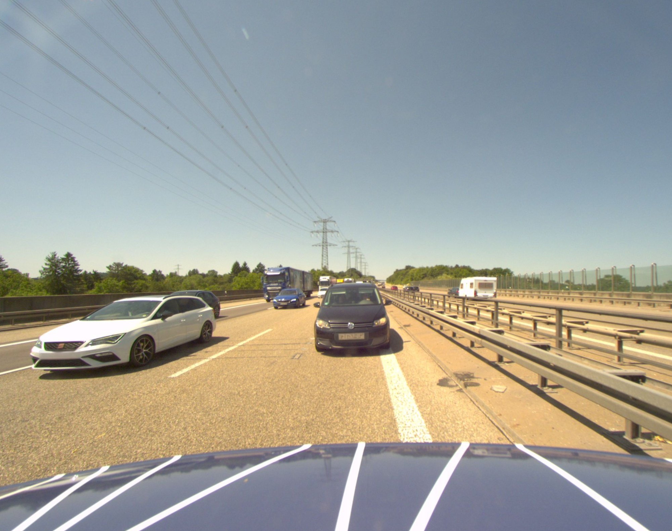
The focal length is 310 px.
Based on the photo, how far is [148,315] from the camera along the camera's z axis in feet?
28.6

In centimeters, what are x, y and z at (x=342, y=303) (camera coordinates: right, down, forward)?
(21, 109, 871)

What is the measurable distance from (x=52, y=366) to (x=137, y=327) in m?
1.38

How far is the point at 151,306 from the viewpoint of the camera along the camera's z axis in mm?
7599

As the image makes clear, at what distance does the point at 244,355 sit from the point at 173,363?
154 centimetres

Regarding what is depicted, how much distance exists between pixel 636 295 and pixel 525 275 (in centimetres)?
1898

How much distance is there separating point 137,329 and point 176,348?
1214mm

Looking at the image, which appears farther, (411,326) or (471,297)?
(471,297)

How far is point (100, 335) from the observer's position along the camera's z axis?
622 centimetres

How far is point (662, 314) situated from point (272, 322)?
79.3ft

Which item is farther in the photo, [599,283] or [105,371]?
[599,283]

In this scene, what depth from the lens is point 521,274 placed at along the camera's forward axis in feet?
146

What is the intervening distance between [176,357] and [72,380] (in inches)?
80.2

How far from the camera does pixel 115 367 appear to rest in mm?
5931

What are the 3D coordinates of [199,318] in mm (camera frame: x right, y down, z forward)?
(-3801, 1505, 8910)

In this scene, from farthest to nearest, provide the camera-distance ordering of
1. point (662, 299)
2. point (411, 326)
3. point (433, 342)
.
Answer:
1. point (662, 299)
2. point (411, 326)
3. point (433, 342)

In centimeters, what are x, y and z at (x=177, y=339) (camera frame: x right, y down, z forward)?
(-382, 182, 768)

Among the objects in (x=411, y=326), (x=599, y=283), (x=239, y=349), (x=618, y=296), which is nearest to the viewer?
(x=239, y=349)

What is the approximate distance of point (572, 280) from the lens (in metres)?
32.7

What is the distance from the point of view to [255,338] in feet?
33.8

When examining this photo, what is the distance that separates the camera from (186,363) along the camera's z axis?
7227 millimetres

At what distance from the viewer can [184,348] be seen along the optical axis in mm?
7998

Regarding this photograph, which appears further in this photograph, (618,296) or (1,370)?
(618,296)
